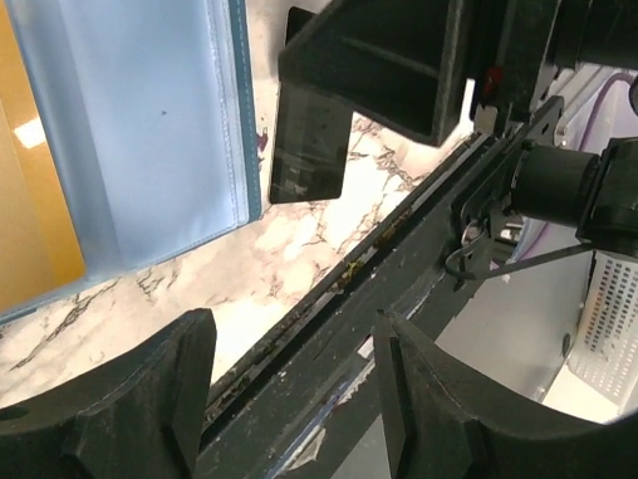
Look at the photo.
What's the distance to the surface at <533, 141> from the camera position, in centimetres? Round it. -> I'd estimate 42 centimetres.
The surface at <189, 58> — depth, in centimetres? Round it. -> Approximately 17 centimetres.
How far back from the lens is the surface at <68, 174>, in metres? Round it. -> It's about 0.15 metres away.
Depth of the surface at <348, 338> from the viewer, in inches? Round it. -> Around 13 inches.
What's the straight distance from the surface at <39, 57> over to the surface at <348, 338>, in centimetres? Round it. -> Around 24 centimetres, point to point.
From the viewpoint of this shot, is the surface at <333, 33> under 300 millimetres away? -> yes
